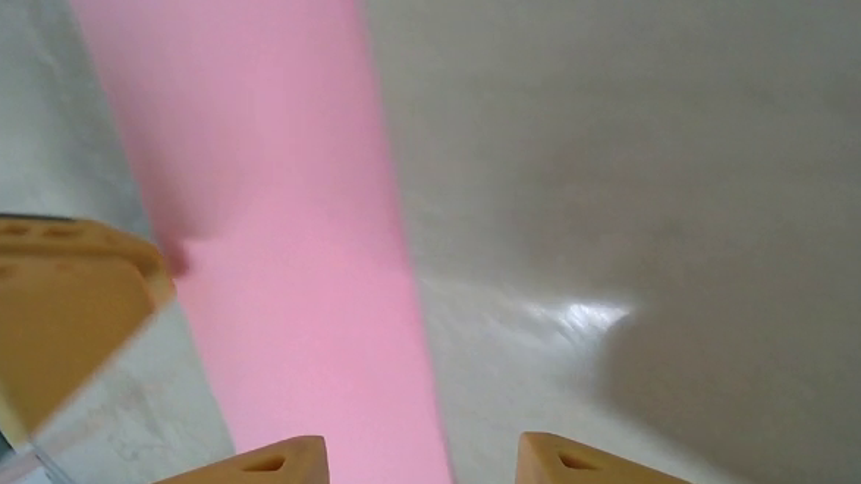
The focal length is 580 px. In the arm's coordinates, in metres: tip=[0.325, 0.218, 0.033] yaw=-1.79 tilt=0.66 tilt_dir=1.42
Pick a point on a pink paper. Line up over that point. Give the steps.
Pink paper: at (220, 21)
Going straight down, the gripper lands at: (504, 378)
Error right in the picture ~ -0.072 m
Error up in the picture ~ 0.059 m
Picture right, in the arm's axes = (cos(yaw), sin(yaw)) = (cos(-1.79), sin(-1.79)) = (-0.217, -0.976)
Picture up, in the arm's axes = (-sin(yaw), cos(yaw)) = (0.976, -0.217)
Move = error right * picture right + error up * picture up = -0.072 * (-0.217, -0.976) + 0.059 * (0.976, -0.217) = (0.073, 0.057) m
New position = tip + move = (0.325, 0.218) + (0.073, 0.057) = (0.398, 0.275) m
Distance to move = sqrt(0.073**2 + 0.057**2) = 0.093 m
Lined up to begin with (within 0.02 m)? 0.093 >= 0.02, so no
